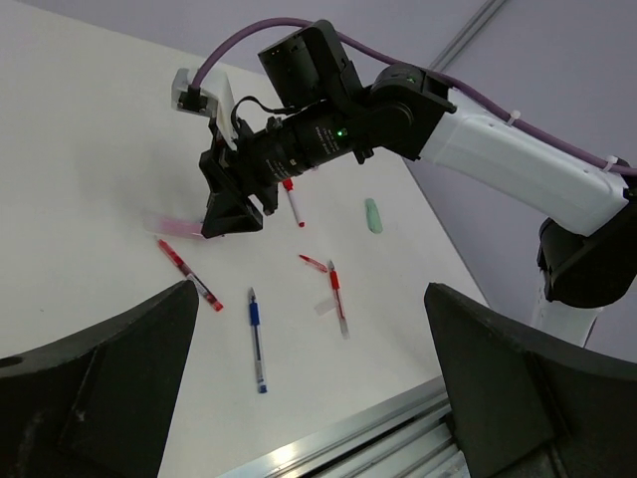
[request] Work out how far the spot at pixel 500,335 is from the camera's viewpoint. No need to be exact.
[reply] 9 centimeters
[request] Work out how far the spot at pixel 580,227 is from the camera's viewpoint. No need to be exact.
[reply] 35 centimeters
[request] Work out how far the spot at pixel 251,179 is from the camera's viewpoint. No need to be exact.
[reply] 39 centimeters
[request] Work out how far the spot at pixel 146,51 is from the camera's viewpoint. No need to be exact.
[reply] 67 centimeters
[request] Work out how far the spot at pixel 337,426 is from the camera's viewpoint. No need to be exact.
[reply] 48 centimeters
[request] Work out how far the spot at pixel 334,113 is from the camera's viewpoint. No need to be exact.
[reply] 36 centimeters
